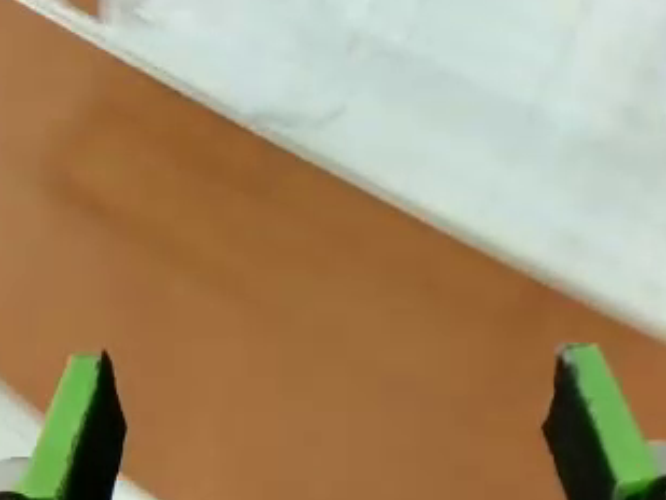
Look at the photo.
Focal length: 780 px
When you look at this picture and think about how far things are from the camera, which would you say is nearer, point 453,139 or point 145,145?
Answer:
Going with point 453,139.
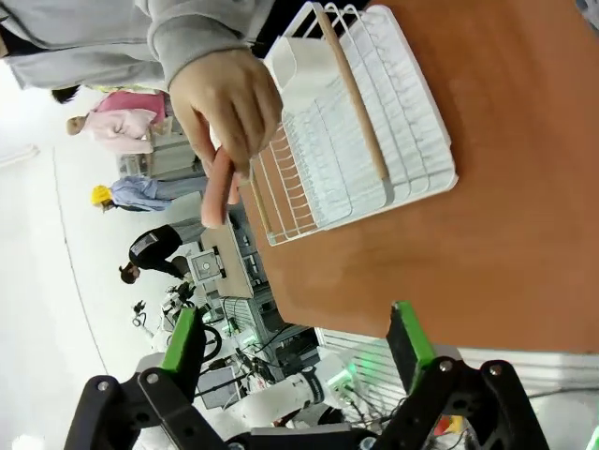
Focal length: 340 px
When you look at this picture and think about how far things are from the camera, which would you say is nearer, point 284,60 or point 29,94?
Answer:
Going with point 284,60.
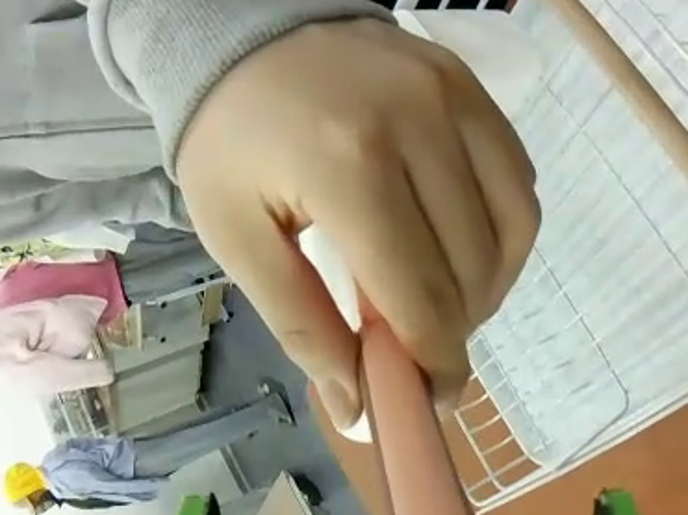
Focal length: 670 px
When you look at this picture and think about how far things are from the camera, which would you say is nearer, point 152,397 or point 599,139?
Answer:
Going with point 599,139.
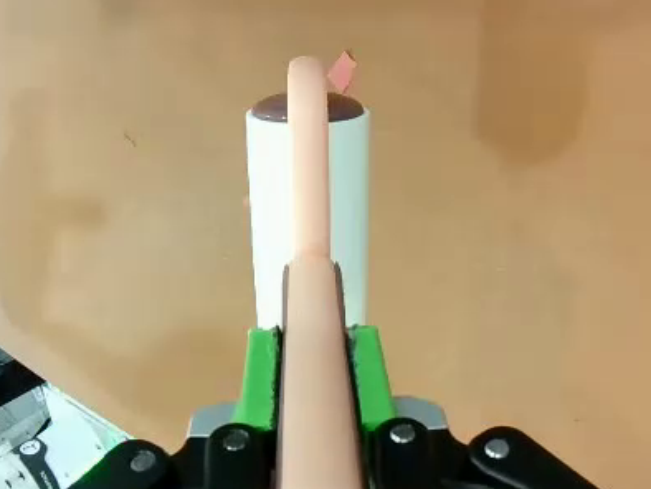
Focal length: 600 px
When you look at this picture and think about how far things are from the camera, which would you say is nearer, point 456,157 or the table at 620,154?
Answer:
Going with the table at 620,154.
